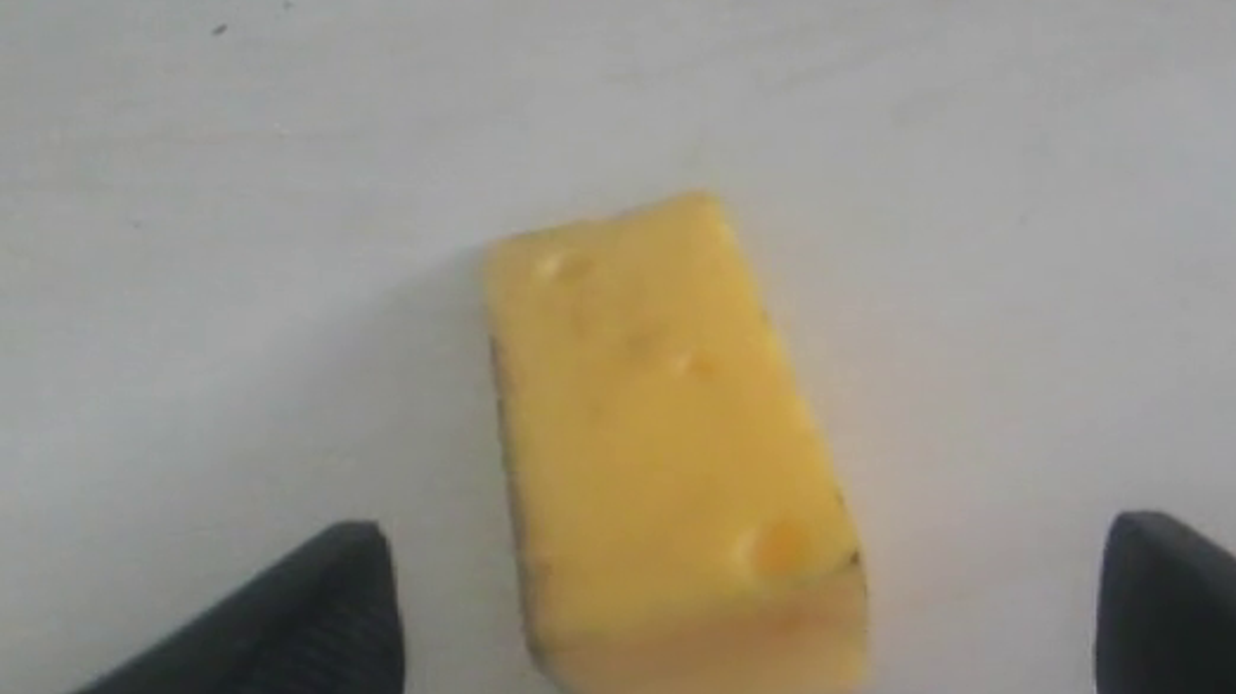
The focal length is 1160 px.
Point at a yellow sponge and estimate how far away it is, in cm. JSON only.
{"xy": [676, 470], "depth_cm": 12.1}
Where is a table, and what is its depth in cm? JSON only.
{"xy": [1114, 129], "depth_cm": 16.7}
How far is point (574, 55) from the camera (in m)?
0.171
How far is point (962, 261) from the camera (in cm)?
16.4
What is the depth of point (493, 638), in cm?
15.6
